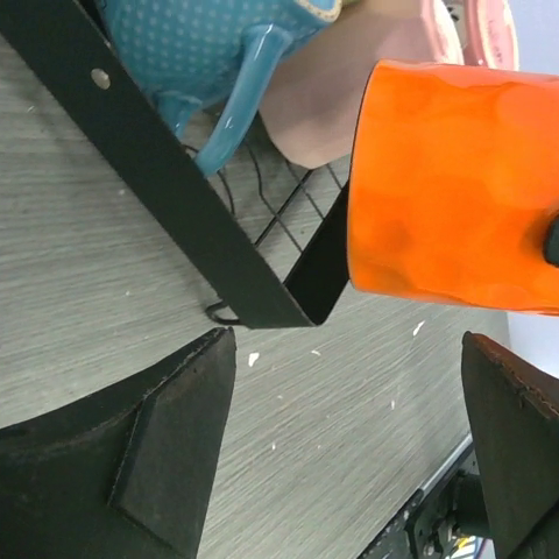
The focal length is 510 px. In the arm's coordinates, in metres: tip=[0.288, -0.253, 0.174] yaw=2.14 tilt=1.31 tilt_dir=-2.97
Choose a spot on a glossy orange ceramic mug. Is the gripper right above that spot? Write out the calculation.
Glossy orange ceramic mug: at (490, 144)
Where the gripper would land: (70, 362)
Offset right in the image ≈ 0.013 m
Offset up in the image ≈ 0.057 m
Image right, in the arm's axes = (cos(yaw), sin(yaw)) = (cos(2.14), sin(2.14)) = (-0.539, 0.842)
Image up, in the arm's axes = (-sin(yaw), cos(yaw)) = (-0.842, -0.539)
Move = offset right · image right + offset up · image up = 0.013 · (-0.539, 0.842) + 0.057 · (-0.842, -0.539) = (-0.055, -0.020) m
New position = tip + move = (0.288, -0.253) + (-0.055, -0.020) = (0.233, -0.273) m
Length of the move = √((-0.055)² + (-0.020)²) = 0.059 m
Lined up (within 0.02 m)? 0.059 ≥ 0.02, so no
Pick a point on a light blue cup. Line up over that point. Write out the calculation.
Light blue cup: at (202, 49)
Where the gripper would land: (70, 362)
Offset right in the image ≈ -0.013 m, ignoring height (the point only appears right of the landing spot because of the viewpoint)
Offset up in the image ≈ 0.119 m
Image right, in the arm's axes = (cos(yaw), sin(yaw)) = (cos(2.14), sin(2.14)) = (-0.539, 0.842)
Image up, in the arm's axes = (-sin(yaw), cos(yaw)) = (-0.842, -0.539)
Move = offset right · image right + offset up · image up = -0.013 · (-0.539, 0.842) + 0.119 · (-0.842, -0.539) = (-0.093, -0.075) m
New position = tip + move = (0.288, -0.253) + (-0.093, -0.075) = (0.195, -0.328) m
Length of the move = √((-0.093)² + (-0.075)²) = 0.119 m
Lined up before moving (within 0.02 m)? 0.119 ≥ 0.02, so no
